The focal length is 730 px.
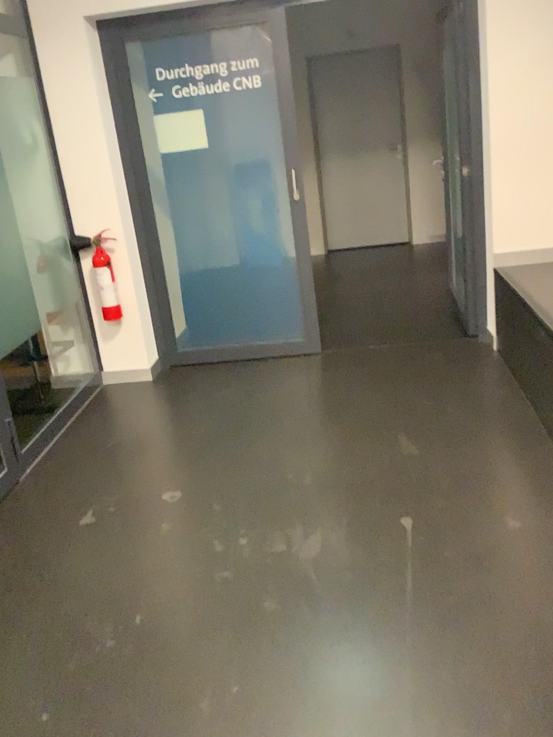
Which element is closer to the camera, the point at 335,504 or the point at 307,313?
the point at 335,504

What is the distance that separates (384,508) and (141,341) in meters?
2.19

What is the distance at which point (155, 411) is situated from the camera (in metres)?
3.96

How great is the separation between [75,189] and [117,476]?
1.75 meters

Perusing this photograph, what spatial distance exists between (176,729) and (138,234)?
3042 millimetres

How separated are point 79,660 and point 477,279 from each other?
3.09 meters

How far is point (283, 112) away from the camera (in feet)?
13.4

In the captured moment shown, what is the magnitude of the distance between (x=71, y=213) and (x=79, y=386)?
1.01 m

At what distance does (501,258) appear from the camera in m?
4.04

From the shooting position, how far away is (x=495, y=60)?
3.70 m

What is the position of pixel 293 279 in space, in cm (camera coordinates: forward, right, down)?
(440, 11, -54)

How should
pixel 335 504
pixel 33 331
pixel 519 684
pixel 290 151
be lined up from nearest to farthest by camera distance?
1. pixel 519 684
2. pixel 335 504
3. pixel 290 151
4. pixel 33 331

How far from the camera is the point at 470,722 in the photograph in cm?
181

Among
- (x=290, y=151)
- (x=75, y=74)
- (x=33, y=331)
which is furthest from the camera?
(x=33, y=331)

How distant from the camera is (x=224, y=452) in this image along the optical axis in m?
3.40

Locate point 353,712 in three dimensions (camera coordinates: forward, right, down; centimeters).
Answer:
(189, 19, 86)

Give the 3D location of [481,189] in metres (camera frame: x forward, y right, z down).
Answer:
(3.91, 1.11, -0.97)

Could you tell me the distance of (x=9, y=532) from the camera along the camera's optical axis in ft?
9.64

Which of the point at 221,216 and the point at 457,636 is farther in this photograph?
the point at 221,216

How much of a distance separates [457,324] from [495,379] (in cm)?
119

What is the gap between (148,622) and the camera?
2316 millimetres

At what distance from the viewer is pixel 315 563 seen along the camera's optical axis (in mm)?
2506

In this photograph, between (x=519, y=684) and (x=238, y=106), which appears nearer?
(x=519, y=684)
